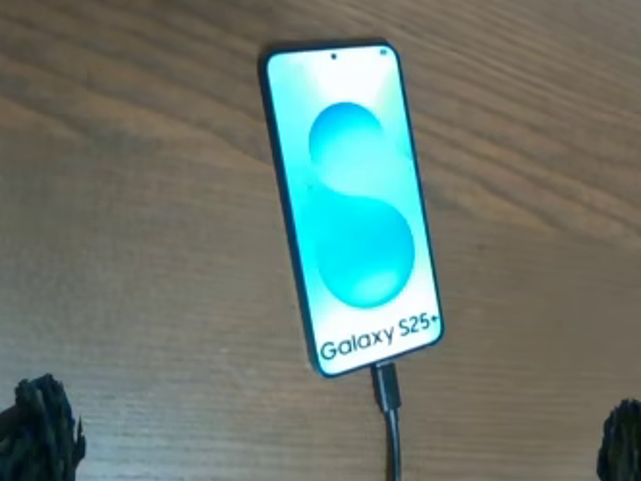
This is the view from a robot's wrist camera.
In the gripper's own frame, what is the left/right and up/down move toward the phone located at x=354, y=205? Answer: right by 0.007 meters; down by 0.059 meters
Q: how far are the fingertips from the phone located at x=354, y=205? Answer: 0.216 meters
